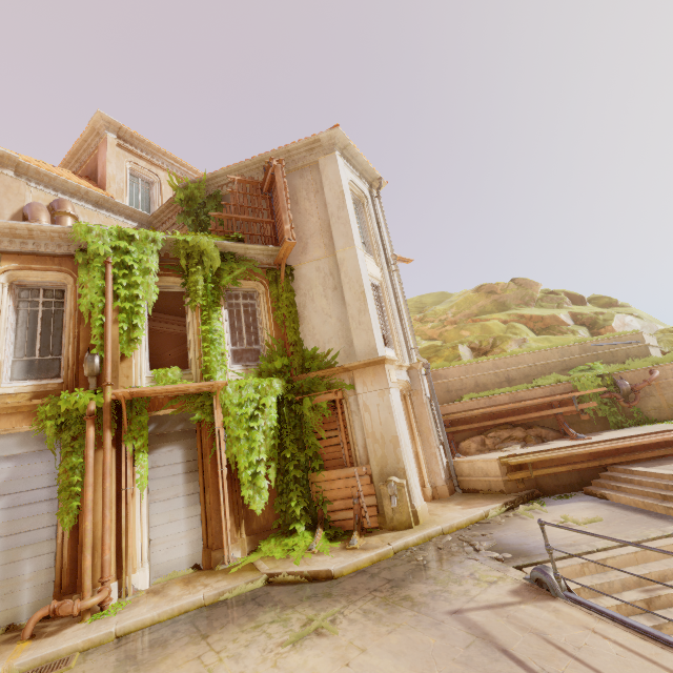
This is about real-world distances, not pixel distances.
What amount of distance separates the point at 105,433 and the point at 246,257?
21.1ft

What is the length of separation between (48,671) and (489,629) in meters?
6.81

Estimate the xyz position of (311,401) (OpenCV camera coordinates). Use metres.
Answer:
(-0.75, 1.97, 10.25)

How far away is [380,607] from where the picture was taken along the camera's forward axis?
18.1 feet

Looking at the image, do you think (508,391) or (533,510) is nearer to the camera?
(533,510)

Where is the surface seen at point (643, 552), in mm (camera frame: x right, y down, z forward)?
(5459, 3848, 5992)

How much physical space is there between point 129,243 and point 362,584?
1005cm

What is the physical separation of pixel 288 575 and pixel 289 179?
1232cm

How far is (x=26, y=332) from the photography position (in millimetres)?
8586

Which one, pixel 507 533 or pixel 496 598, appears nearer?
pixel 496 598

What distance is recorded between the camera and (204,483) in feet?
29.5

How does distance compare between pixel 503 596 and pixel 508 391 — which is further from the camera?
pixel 508 391

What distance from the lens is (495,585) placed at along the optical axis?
5.55 m

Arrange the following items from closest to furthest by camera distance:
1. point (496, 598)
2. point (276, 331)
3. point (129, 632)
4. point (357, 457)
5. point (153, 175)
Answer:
point (496, 598), point (129, 632), point (357, 457), point (276, 331), point (153, 175)

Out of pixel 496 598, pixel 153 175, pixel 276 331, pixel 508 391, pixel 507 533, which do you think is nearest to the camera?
pixel 496 598

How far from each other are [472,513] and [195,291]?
9945 mm

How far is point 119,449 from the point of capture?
8250 millimetres

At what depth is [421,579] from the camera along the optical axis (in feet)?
20.3

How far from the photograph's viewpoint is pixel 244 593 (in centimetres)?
695

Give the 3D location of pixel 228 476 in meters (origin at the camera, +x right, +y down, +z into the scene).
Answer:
(-2.91, 3.79, 9.09)

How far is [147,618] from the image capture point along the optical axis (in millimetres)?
6270

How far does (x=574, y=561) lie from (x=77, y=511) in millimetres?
10073

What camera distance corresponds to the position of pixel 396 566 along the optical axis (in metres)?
6.95
